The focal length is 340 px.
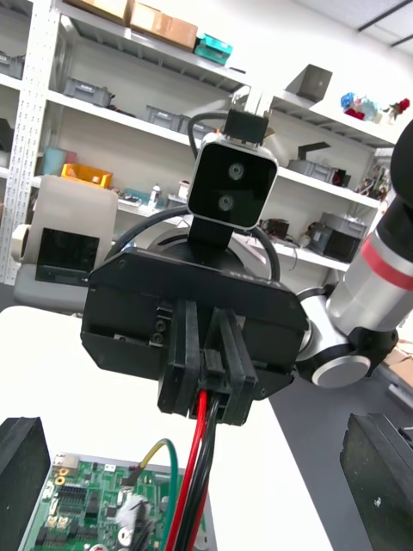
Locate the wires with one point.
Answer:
(202, 413)

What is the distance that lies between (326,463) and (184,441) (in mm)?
1499

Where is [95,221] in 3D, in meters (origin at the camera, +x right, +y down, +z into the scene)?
(-0.605, -0.293, 1.882)

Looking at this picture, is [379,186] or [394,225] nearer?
[394,225]

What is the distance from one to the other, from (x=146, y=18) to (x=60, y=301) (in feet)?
5.754

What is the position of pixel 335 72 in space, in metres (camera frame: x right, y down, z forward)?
(1.052, -1.603, 2.655)

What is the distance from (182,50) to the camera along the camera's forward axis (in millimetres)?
2105

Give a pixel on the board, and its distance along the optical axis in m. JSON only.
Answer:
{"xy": [77, 508], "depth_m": 0.333}

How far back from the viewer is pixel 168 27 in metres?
2.031

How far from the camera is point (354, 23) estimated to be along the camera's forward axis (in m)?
2.600

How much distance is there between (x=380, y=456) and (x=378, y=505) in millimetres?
12

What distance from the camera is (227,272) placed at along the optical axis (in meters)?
0.178

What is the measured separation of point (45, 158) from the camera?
2365 mm

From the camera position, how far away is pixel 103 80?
2492 mm

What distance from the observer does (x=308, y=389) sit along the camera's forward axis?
2.473 meters

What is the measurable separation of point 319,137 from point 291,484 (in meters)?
2.858

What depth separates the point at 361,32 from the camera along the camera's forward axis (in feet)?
8.536

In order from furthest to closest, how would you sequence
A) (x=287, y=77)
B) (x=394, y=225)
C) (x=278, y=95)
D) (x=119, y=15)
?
1. (x=287, y=77)
2. (x=278, y=95)
3. (x=119, y=15)
4. (x=394, y=225)

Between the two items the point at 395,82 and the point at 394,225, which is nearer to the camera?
the point at 394,225
